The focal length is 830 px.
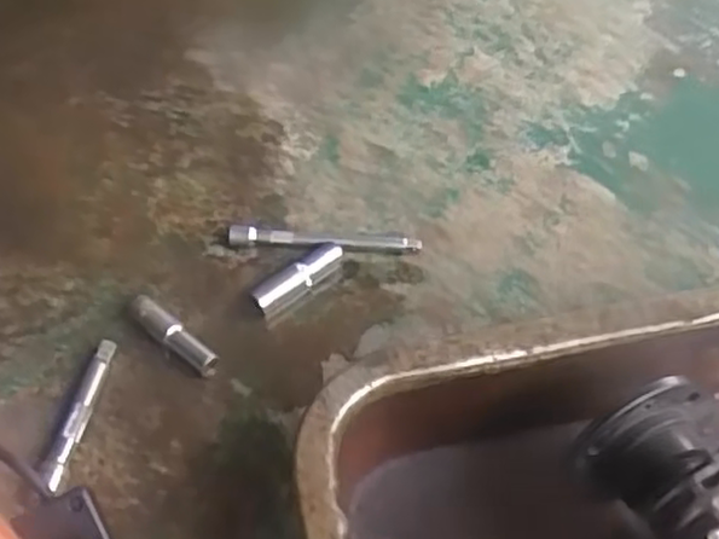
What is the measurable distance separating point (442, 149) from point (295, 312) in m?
0.207

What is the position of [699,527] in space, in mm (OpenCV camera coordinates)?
(163, 125, 415)

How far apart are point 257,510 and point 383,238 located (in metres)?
0.238

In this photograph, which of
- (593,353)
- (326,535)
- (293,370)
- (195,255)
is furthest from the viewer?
(195,255)

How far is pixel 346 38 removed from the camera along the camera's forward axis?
2.688ft

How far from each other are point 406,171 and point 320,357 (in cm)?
19.9

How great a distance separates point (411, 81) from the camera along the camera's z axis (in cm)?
77.7

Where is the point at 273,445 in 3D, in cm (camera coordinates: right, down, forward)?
(-5.9, 12.0, 56.4)

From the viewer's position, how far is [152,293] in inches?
25.31

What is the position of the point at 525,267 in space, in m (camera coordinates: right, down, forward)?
(0.125, -0.001, 0.647)

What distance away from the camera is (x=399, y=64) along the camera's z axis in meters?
0.786

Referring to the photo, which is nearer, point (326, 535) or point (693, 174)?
point (326, 535)

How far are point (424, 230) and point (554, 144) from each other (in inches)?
5.73

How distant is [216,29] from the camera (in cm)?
82.6

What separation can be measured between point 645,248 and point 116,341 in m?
0.409

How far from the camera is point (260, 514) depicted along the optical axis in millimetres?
539

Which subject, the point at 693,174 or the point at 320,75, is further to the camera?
the point at 320,75

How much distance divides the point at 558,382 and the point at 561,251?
164 millimetres

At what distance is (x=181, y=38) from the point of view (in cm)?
82.2

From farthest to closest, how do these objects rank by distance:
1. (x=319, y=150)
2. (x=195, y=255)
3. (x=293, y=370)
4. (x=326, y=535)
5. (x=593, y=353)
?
(x=319, y=150), (x=195, y=255), (x=293, y=370), (x=593, y=353), (x=326, y=535)

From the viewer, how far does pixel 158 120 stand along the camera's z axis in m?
0.761

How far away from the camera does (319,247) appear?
2.115 ft

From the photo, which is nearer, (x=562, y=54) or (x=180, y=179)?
(x=180, y=179)
